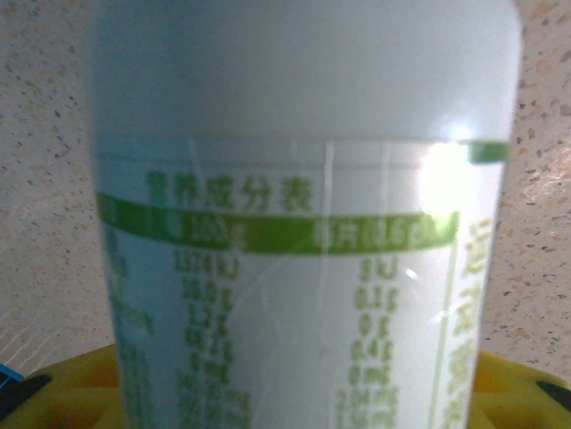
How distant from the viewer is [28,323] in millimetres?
318

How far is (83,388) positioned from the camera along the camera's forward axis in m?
0.06

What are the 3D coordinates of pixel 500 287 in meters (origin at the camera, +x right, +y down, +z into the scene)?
(0.082, 0.028, 0.131)

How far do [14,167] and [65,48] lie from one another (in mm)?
91

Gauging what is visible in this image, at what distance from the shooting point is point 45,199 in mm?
195

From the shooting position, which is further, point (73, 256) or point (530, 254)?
point (73, 256)

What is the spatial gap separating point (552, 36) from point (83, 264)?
25.3cm

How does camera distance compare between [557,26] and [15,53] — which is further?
[15,53]

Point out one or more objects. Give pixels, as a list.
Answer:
- white pill bottle (303, 222)

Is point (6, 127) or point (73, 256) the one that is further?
point (73, 256)

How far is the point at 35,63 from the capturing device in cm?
14.1

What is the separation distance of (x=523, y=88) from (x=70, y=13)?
0.15 meters

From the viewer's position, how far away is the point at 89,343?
298mm

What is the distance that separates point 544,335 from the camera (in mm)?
137

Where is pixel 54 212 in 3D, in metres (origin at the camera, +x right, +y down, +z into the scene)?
(-0.134, -0.001, 0.200)

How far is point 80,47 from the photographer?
13.0 centimetres

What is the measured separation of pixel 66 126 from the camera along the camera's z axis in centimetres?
15.6

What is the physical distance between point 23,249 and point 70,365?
22.3 cm
